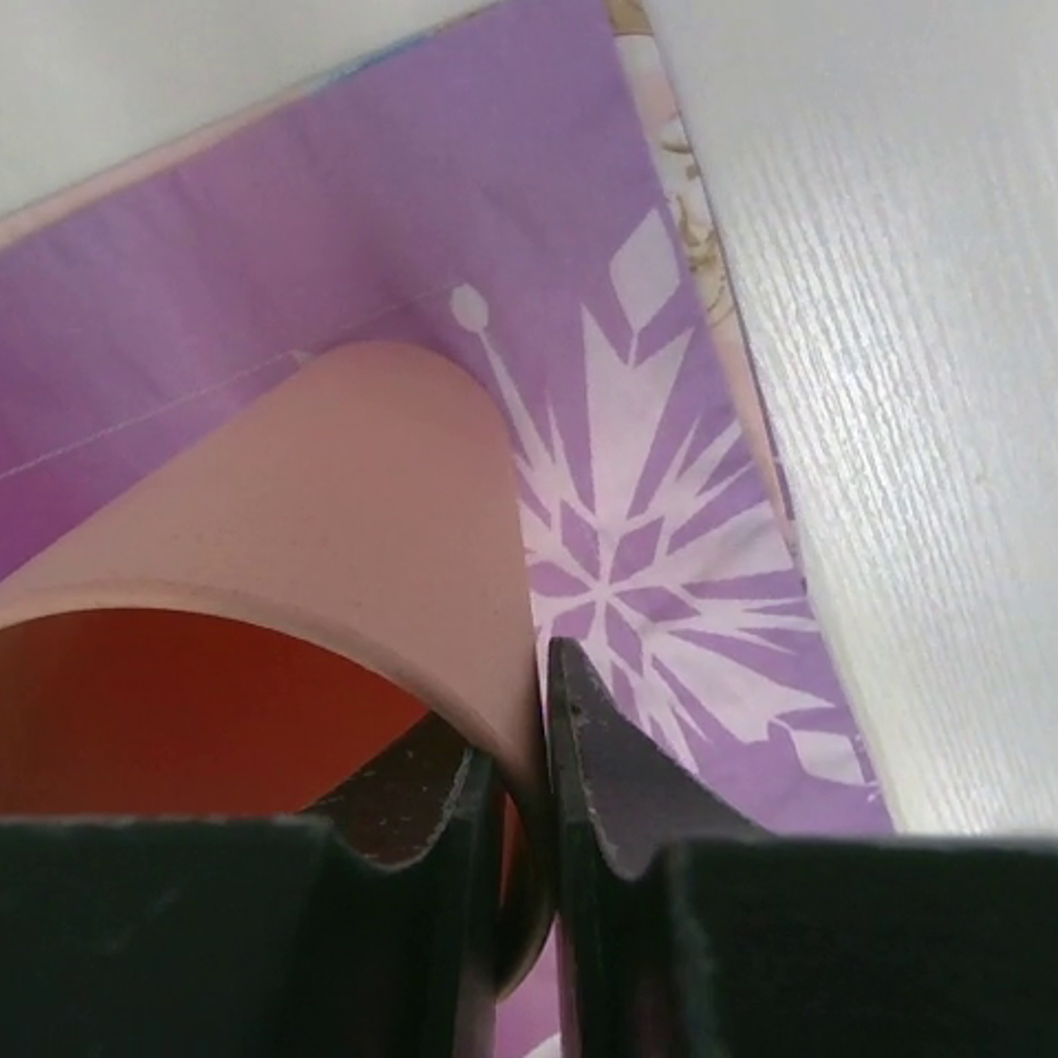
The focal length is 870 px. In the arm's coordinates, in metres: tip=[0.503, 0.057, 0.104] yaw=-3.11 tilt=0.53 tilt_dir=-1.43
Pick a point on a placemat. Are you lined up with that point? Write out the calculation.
Placemat: pixel (662, 510)
Going straight down, the gripper lands at: (553, 512)
Error right in the image ≈ 0.028 m
Error up in the image ≈ 0.001 m
Image right, in the arm's axes = (cos(yaw), sin(yaw)) = (cos(-3.11), sin(-3.11)) = (-1.000, -0.032)
Image up, in the arm's axes = (-sin(yaw), cos(yaw)) = (0.032, -1.000)
Move = error right × image right + error up × image up = 0.028 × (-1.000, -0.032) + 0.001 × (0.032, -1.000) = (-0.028, -0.002) m
Target = tip + move = (0.503, 0.057) + (-0.028, -0.002) = (0.475, 0.055) m
Length of the move = √((-0.028)² + (-0.002)²) = 0.028 m
Lined up (within 0.02 m)? 0.028 ≥ 0.02, so no
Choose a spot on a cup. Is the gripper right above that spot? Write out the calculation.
Cup: pixel (243, 552)
Going straight down, the gripper lands at: (553, 512)
Error right in the image ≈ -0.030 m
Error up in the image ≈ 0.033 m (measured in the arm's xy plane; from this camera angle, the point appears below the landing spot)
Image right, in the arm's axes = (cos(yaw), sin(yaw)) = (cos(-3.11), sin(-3.11)) = (-1.000, -0.032)
Image up, in the arm's axes = (-sin(yaw), cos(yaw)) = (0.032, -1.000)
Move = error right × image right + error up × image up = -0.030 × (-1.000, -0.032) + 0.033 × (0.032, -1.000) = (0.031, -0.032) m
Target = tip + move = (0.503, 0.057) + (0.031, -0.032) = (0.534, 0.025) m
Length of the move = √(0.031² + (-0.032)²) = 0.045 m
Lined up (within 0.02 m)? 0.045 ≥ 0.02, so no
